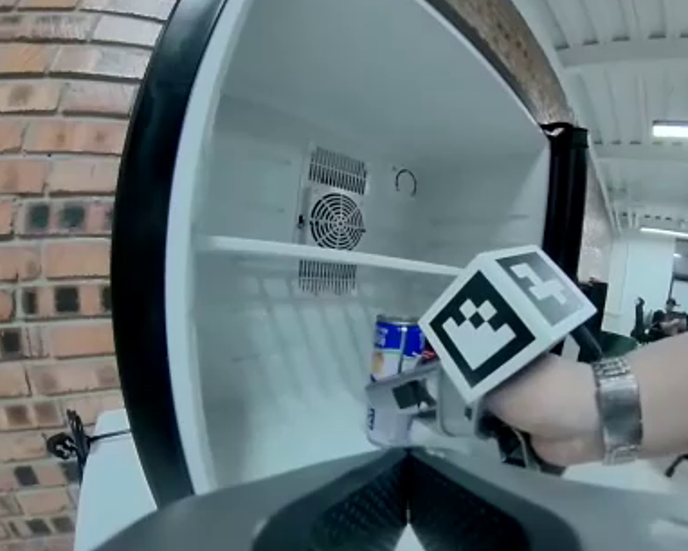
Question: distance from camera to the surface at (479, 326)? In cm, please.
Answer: 13.7 cm.

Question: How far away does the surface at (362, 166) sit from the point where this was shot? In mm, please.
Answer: 390 mm.

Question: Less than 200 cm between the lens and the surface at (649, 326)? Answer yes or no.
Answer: No.

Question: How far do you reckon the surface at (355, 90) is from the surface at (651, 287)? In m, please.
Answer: 5.849 m.

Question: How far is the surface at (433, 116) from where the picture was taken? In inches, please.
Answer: 11.7 in.

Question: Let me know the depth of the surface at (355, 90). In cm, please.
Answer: 27.5 cm.

